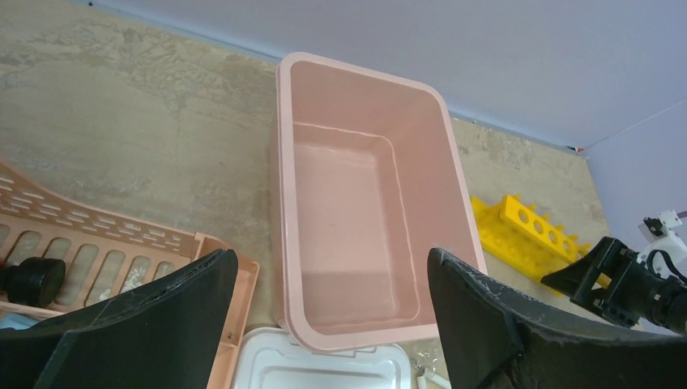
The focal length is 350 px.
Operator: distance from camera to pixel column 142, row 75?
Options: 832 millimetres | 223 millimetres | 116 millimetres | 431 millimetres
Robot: 431 millimetres
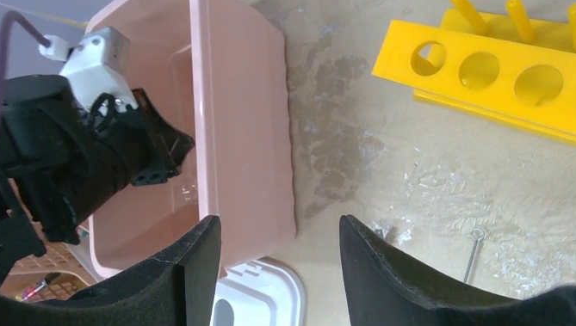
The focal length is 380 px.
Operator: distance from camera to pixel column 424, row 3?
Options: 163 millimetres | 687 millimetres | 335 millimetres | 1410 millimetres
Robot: 335 millimetres
